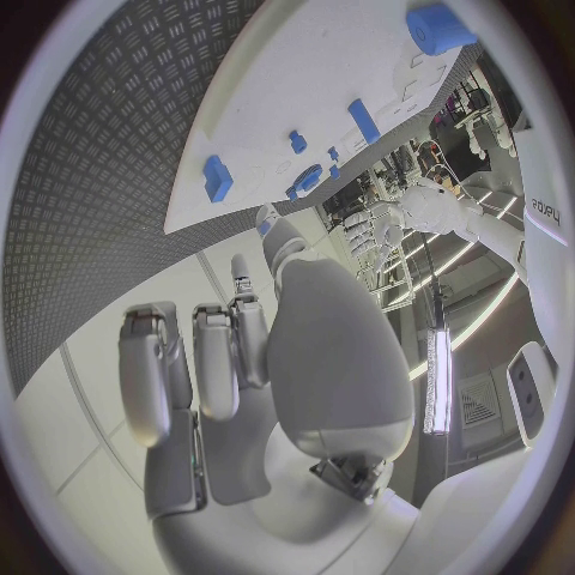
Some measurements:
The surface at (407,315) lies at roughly 100.6 inches from the camera.
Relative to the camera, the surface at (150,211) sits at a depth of 4.6 inches.
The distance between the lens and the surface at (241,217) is 11.9 inches.
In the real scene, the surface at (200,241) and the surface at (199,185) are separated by 6.0 inches, point to point.
